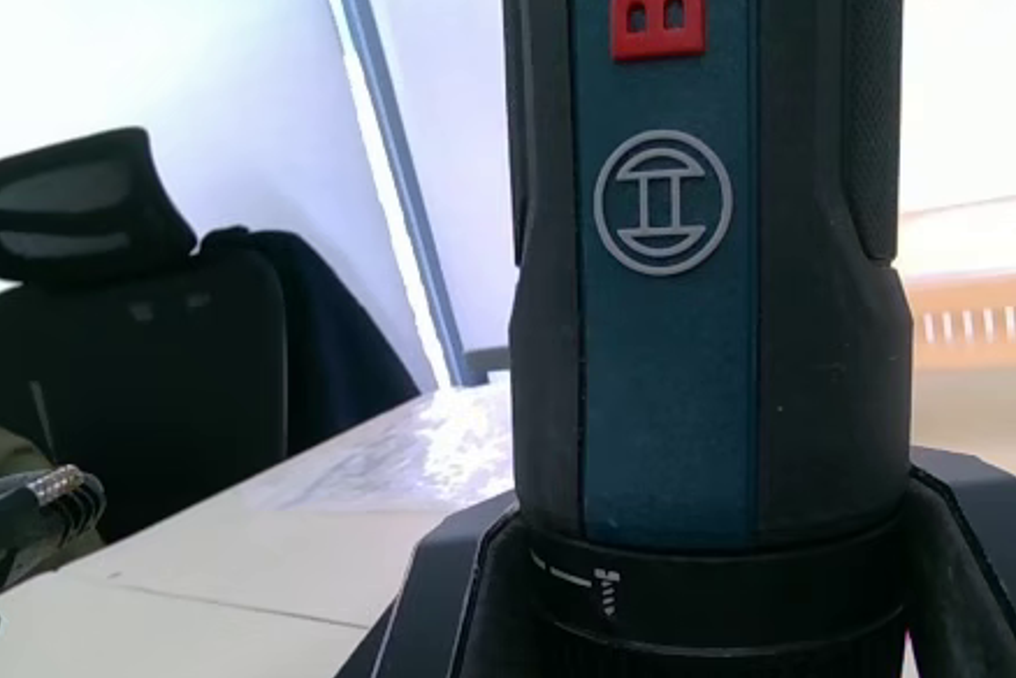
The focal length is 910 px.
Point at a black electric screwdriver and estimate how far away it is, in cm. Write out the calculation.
Position in the image: (710, 337)
Edge pixels: (516, 393), (908, 387)
Apparent size = √((908 - 516)² + (393 - 387)²) = 392 px
Actual size ≈ 3.5 cm
Depth = focal length · actual size / apparent size = 910 · 3.5 / 392 = 8.1 cm
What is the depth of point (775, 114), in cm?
7.1
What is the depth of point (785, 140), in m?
0.071
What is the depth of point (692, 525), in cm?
7.7
